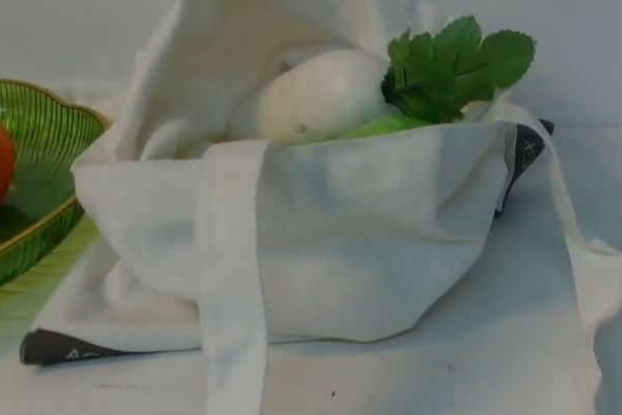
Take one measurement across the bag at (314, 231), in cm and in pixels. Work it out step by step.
Actual size ~ 24.1 cm
Edge pixels: (113, 119), (596, 389)
Apparent size = sqrt((596 - 113)**2 + (389 - 119)**2) = 553 px
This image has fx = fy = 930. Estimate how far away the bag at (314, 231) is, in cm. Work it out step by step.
Depth = focal length * actual size / apparent size = 930 * 24.1 / 553 = 40.5 cm
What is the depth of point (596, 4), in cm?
53.0
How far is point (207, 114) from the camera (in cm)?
46.1
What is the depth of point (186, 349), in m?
0.41
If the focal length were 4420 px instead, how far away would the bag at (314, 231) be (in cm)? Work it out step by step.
Depth = focal length * actual size / apparent size = 4420 * 24.1 / 553 = 192.6 cm
